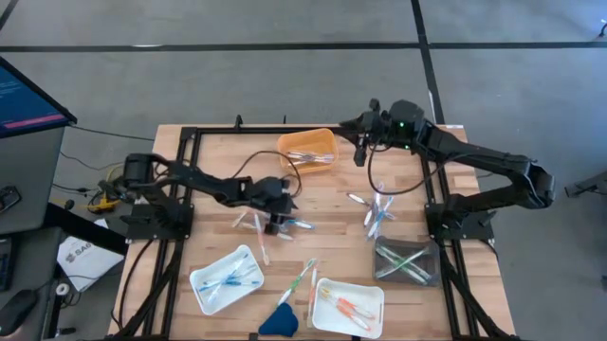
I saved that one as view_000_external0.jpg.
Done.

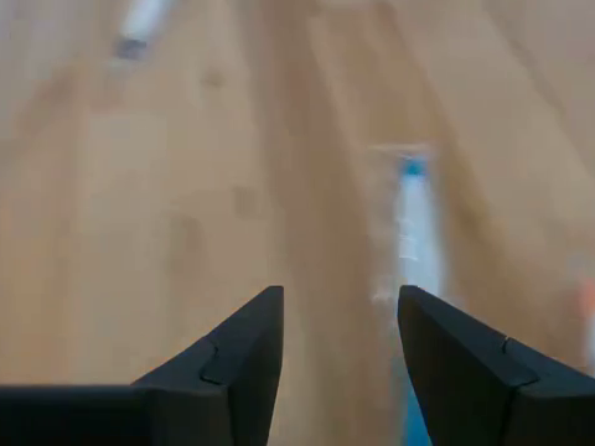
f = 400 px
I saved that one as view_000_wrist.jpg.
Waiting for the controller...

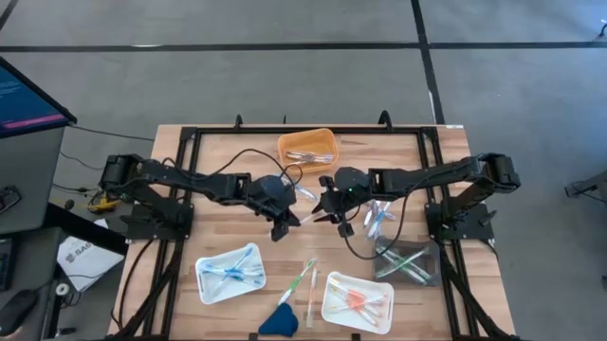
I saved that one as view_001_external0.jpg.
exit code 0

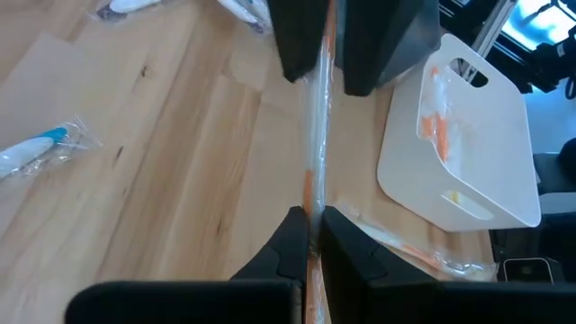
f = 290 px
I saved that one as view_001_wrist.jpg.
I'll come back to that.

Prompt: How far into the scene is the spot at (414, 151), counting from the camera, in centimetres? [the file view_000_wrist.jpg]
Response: 17.2 centimetres

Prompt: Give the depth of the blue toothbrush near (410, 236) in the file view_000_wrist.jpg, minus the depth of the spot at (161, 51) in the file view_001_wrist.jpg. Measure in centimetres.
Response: -10.2 centimetres

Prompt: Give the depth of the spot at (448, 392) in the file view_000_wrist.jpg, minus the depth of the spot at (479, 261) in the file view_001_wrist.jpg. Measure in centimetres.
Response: -25.9 centimetres

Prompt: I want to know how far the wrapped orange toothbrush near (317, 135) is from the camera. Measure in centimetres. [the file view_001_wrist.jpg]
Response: 10.2 centimetres

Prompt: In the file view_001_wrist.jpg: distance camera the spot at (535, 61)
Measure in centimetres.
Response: 58.0 centimetres

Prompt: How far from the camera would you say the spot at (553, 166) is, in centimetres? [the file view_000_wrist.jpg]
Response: 15.6 centimetres

